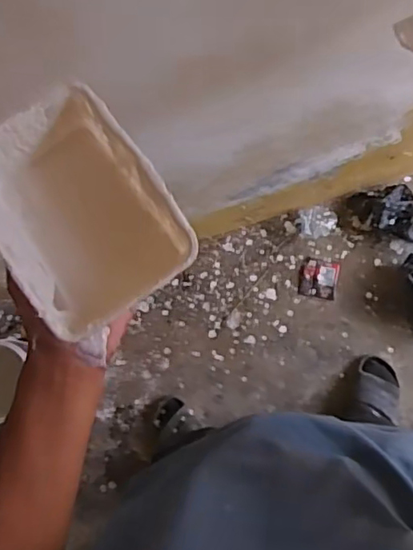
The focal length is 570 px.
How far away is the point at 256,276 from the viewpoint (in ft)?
4.62

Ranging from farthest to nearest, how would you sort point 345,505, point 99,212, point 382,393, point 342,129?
point 382,393 > point 342,129 > point 99,212 > point 345,505

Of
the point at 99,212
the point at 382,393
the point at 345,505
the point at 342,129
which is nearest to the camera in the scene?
the point at 345,505

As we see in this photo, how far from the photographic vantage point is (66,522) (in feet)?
1.38

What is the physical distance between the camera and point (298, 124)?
854 mm

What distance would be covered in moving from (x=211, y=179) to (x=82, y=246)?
531 mm

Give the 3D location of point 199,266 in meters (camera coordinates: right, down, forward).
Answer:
(-0.017, -0.022, 1.437)

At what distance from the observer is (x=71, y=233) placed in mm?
483

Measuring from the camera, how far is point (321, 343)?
137.7 centimetres

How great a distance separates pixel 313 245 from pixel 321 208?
9.2cm

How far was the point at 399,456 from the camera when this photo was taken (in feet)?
1.69

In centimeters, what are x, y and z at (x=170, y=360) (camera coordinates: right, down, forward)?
(-9.0, 20.9, 140.4)

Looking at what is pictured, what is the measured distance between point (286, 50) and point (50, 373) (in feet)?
1.38

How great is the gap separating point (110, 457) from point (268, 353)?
44.7 centimetres

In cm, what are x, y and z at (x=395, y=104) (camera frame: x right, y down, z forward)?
(29.8, -26.9, 88.7)

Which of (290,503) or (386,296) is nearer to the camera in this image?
(290,503)

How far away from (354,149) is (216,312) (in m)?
0.55

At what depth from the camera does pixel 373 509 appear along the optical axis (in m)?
0.42

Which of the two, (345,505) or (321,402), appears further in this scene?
(321,402)

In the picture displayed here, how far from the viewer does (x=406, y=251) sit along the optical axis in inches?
52.68

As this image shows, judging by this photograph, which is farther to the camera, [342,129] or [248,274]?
[248,274]

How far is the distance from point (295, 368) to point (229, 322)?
0.19 m

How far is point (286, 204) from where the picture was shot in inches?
52.33
